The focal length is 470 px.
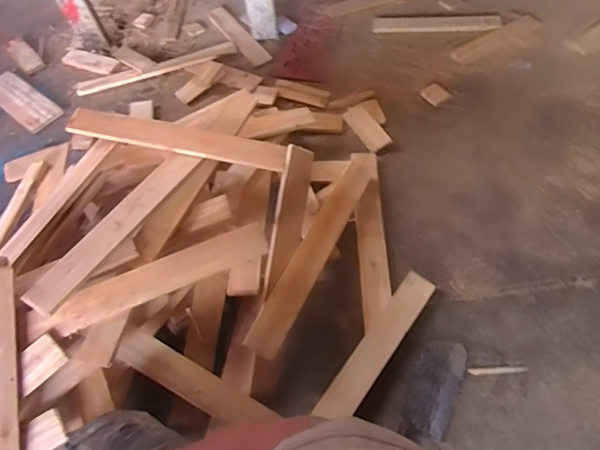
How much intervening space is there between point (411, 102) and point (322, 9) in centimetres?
55.7

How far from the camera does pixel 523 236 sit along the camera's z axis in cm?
106.0

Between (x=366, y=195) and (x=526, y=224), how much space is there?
37.8cm

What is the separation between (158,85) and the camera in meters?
1.531

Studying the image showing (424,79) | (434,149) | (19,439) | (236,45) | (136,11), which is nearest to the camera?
(19,439)

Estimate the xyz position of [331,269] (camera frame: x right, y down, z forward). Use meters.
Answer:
(0.070, 0.098, 1.035)

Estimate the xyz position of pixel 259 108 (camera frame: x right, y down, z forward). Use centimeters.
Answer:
(-11.6, -33.4, 134.9)

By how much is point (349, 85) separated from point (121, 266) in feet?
2.737

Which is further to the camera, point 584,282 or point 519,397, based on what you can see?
point 584,282

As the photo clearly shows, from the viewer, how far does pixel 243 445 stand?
0.441 meters

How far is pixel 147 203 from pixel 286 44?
82.4 cm

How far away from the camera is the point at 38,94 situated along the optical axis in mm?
1592

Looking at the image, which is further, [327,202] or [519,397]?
[327,202]

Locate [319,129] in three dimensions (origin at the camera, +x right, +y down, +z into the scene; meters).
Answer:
(0.052, -0.252, 1.242)

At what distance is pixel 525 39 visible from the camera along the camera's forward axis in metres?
1.395

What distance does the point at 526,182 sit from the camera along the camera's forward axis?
3.751ft

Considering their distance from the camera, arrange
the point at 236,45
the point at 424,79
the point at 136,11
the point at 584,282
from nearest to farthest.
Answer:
the point at 584,282, the point at 424,79, the point at 236,45, the point at 136,11

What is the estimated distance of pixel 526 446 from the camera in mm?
835

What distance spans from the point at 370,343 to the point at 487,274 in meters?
0.306

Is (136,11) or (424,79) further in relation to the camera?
(136,11)

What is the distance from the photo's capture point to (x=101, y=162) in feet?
3.624

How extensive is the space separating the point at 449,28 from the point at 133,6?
3.817ft

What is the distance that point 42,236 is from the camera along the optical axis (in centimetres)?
102.7
